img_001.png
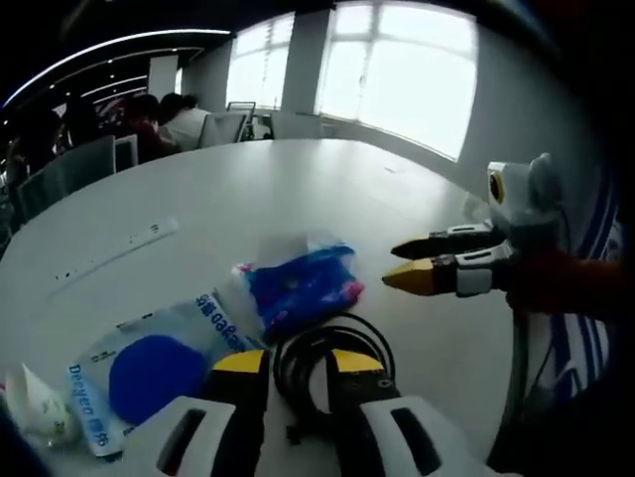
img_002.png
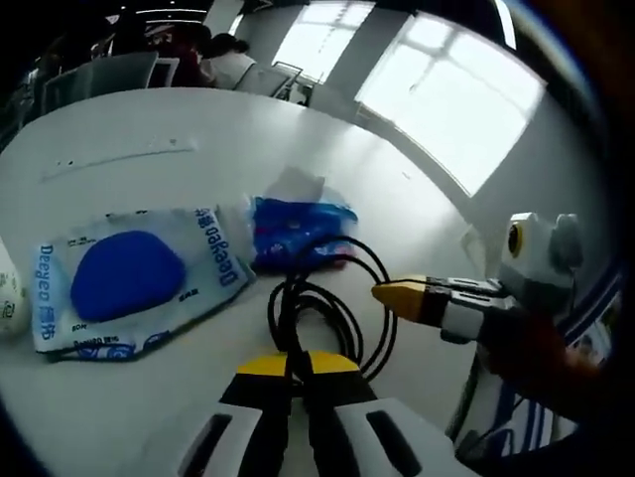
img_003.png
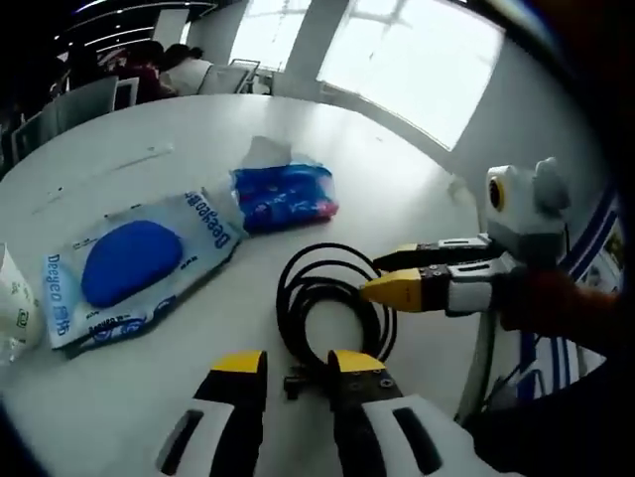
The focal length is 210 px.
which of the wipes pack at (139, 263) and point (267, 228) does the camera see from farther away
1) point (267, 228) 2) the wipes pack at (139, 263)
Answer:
1
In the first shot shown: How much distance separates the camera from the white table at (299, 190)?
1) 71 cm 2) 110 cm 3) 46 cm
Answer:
3
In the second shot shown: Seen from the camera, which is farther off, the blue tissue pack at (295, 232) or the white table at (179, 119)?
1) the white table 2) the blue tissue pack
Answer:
1
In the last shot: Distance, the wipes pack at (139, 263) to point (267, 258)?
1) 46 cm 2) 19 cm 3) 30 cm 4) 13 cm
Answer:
4
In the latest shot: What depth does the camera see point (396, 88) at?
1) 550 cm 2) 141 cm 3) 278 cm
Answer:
2
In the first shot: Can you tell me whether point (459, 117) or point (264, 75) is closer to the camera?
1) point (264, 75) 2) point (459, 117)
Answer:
2
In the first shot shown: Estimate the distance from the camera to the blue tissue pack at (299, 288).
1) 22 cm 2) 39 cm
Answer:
1
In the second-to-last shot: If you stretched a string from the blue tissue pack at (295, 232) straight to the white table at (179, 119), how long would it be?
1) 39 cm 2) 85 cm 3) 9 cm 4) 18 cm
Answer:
1
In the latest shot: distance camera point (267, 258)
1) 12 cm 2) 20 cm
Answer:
2
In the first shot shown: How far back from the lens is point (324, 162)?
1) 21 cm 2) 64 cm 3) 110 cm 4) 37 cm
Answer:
2
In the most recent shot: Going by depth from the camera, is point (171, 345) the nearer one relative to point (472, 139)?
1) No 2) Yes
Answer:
2
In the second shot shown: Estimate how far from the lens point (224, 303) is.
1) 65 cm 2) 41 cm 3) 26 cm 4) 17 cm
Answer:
4
